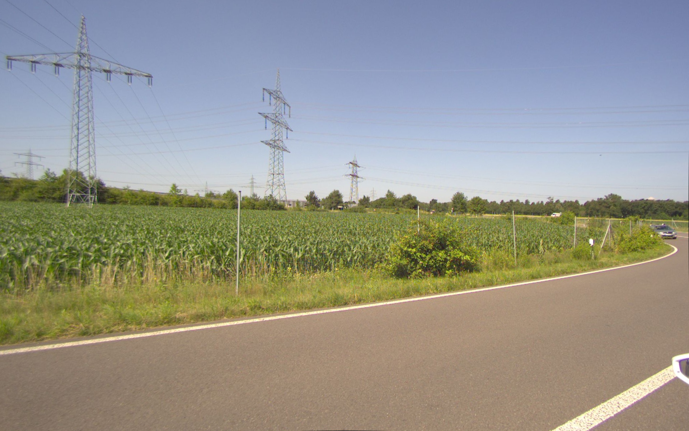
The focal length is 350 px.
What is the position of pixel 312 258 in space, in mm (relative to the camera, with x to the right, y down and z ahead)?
(-1125, 1222, 11291)

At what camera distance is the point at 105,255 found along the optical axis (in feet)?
29.4

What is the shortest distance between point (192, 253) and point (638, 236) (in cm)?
2390

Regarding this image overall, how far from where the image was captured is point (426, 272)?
954cm

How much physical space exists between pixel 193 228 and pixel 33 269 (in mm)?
11183

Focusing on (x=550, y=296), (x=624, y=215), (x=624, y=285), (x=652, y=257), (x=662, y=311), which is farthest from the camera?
(x=624, y=215)

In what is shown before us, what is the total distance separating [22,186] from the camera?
251 ft

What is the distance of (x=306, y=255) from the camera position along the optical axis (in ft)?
42.3

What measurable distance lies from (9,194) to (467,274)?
98715mm

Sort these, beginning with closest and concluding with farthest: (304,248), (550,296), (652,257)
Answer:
(550,296)
(304,248)
(652,257)

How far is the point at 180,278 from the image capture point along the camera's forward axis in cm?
794

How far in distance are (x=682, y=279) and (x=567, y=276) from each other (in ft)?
9.71

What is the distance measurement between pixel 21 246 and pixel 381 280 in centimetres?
889

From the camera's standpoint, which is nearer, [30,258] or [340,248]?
[30,258]

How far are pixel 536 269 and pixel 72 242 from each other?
13423 mm

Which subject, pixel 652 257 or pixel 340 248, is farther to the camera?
pixel 652 257

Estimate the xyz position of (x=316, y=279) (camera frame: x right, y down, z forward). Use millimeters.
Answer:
(-722, 1402, 8426)

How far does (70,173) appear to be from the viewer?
258 feet

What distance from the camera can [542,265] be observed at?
39.4 ft

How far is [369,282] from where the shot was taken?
8006 mm

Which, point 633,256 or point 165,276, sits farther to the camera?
point 633,256

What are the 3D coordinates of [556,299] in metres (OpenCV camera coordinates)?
(4.12, 1.53, 6.95)

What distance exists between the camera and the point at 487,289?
789 cm
